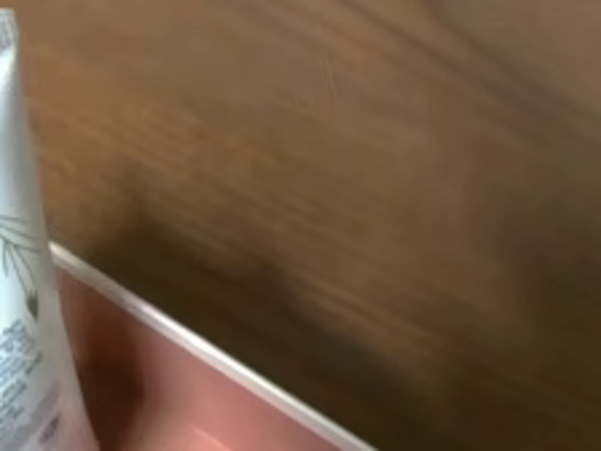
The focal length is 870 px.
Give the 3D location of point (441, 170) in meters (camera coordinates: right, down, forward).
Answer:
(0.057, -0.022, 0.353)

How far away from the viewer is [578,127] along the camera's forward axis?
0.371 m

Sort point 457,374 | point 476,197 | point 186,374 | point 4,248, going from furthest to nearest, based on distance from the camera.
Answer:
point 476,197, point 457,374, point 186,374, point 4,248

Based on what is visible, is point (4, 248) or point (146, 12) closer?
point (4, 248)

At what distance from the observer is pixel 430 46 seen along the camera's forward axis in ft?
1.245

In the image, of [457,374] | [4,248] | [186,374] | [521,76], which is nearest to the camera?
[4,248]

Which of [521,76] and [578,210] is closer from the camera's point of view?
[578,210]

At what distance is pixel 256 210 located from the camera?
1.099 feet

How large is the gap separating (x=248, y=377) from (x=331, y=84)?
0.176 m

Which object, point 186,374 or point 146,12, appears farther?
point 146,12

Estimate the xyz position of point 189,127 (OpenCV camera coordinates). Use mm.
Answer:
(-44, -39, 347)

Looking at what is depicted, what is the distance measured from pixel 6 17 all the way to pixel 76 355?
0.680 ft

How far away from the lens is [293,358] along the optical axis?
312 millimetres

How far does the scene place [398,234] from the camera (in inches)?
13.33

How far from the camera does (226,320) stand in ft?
1.032

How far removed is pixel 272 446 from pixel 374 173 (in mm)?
130

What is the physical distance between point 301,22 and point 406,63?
0.158 ft

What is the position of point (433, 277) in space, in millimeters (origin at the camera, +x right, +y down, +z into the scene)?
(51, 20, 333)

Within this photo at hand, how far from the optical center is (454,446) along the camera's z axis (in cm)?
30.5

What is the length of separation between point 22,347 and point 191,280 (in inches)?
6.48

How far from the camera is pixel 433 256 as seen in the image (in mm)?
337

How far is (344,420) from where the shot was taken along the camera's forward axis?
0.305 metres

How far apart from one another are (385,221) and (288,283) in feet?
0.154
